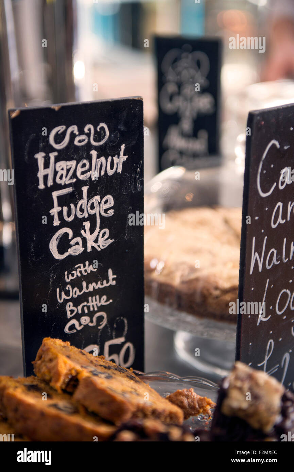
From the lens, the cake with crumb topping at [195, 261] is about 86 cm away.
